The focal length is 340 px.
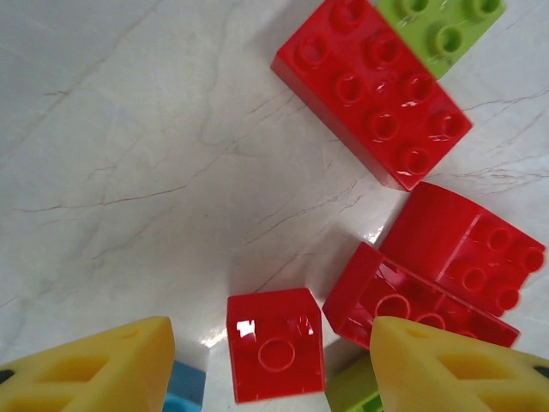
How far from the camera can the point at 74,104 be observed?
116mm

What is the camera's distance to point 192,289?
0.131 metres

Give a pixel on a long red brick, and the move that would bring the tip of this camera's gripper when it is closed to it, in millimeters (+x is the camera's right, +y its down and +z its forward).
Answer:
(373, 95), offset (32, -71, 14)

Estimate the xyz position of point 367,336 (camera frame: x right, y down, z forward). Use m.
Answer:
(0.034, 0.045, 0.117)

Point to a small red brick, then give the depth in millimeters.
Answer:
(274, 355), 116 millimeters

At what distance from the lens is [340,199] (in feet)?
0.430

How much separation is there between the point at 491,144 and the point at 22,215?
18.1 centimetres

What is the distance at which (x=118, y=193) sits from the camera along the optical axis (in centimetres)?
12.2

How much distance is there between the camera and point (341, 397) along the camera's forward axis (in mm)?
129

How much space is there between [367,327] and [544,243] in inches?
3.62

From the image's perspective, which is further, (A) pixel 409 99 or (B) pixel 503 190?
(B) pixel 503 190

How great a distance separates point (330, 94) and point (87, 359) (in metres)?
0.096

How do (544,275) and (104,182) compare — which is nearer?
(104,182)

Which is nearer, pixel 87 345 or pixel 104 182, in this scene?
pixel 87 345

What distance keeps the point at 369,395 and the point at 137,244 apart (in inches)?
4.01

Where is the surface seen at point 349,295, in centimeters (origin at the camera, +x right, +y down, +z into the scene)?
(2.8, 3.1, 11.9)

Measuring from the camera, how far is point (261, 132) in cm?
12.4

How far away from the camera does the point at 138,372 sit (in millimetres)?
70

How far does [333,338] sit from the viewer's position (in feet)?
0.460

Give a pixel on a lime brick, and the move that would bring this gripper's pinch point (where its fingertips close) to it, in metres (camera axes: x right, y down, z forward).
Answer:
(442,26), offset (0.054, -0.092, 0.013)
